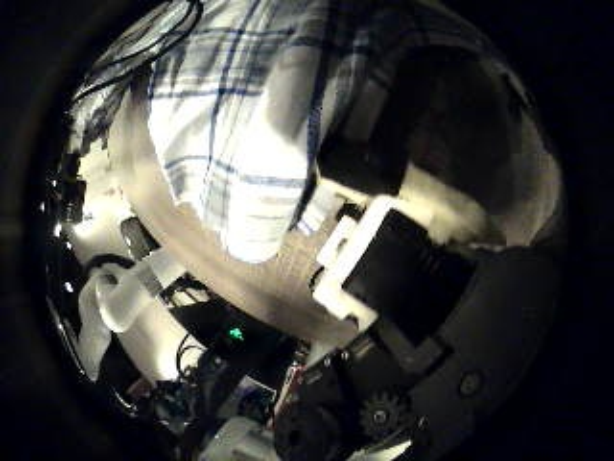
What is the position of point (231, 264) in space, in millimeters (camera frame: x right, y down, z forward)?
(-62, 33, 117)

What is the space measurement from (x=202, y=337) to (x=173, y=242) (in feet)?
0.91

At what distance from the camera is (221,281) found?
0.478 ft

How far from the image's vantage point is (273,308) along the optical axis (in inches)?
5.07

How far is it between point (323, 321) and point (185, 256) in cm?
19.2

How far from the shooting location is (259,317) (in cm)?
15.6

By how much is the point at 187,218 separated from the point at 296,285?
11.8 centimetres

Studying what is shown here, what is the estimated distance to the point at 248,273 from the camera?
0.374ft

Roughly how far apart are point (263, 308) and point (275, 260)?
0.264 feet

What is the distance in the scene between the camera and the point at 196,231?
11.7 centimetres

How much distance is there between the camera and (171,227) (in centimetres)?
14.2

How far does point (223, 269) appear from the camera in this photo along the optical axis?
0.13 m

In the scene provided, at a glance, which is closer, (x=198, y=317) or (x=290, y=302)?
(x=290, y=302)

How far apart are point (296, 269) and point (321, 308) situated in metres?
0.04

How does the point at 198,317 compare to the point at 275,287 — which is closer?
the point at 275,287

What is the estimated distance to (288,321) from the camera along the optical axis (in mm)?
133

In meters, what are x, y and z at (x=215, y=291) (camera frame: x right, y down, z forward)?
(-0.119, 0.089, 0.172)

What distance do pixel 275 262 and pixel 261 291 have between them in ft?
0.15

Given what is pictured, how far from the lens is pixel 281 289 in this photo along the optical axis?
0.11m

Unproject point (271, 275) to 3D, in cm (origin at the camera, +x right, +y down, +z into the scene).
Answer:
(-2.2, 3.6, 10.3)
